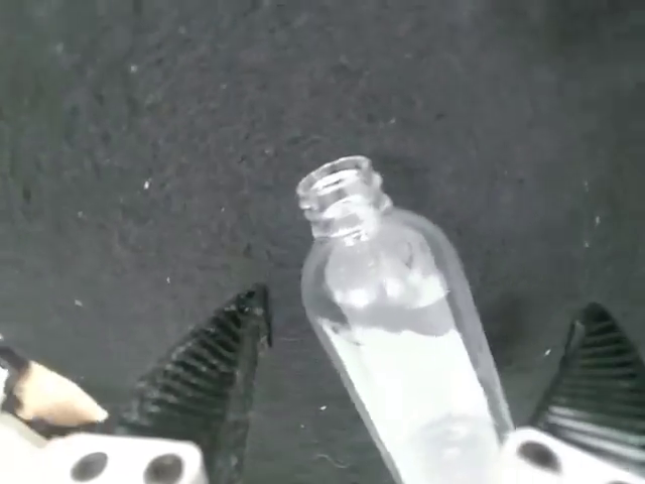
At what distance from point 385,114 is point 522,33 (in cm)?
3.6

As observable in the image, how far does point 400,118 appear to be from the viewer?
0.12 metres

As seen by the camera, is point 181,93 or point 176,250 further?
point 176,250

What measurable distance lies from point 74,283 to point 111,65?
73mm

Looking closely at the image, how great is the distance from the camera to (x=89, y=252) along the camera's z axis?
145mm

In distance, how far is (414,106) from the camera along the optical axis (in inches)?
4.62

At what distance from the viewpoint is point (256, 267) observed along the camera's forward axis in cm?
14.3

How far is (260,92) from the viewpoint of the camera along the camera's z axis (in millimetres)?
118

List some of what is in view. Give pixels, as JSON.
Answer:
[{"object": "topless bottle", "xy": [413, 374]}]

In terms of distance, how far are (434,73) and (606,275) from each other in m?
0.08

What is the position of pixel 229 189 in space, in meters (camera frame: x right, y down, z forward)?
(-0.025, -0.014, 0.131)

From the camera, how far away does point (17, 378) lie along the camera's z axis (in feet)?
0.56

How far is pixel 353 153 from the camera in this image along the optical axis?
0.12m

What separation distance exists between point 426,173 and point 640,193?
57 millimetres

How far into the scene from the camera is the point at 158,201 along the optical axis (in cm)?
13.5

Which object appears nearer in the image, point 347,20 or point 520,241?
point 347,20

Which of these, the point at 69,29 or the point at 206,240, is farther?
the point at 206,240

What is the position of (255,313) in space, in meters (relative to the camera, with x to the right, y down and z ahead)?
(-0.015, 0.019, 0.115)
